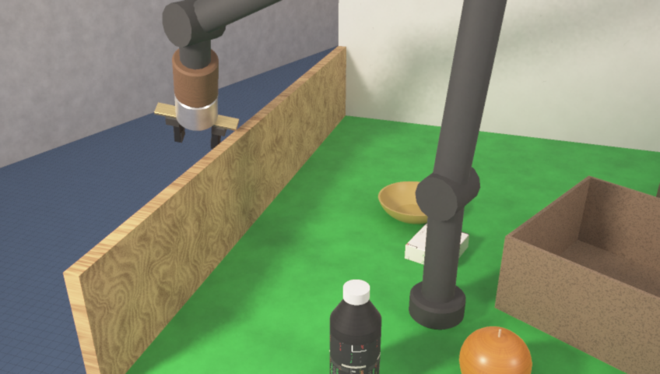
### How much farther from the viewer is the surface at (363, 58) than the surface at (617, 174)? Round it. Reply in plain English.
0.22 metres farther.

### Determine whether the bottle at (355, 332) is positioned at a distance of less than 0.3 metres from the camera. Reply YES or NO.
NO

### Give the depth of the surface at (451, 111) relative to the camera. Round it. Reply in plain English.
The surface at (451, 111) sits about 0.73 metres away.

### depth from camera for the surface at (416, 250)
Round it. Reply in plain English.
1.00 metres, roughly.

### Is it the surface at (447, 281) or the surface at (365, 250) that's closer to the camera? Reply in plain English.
Should be the surface at (447, 281).

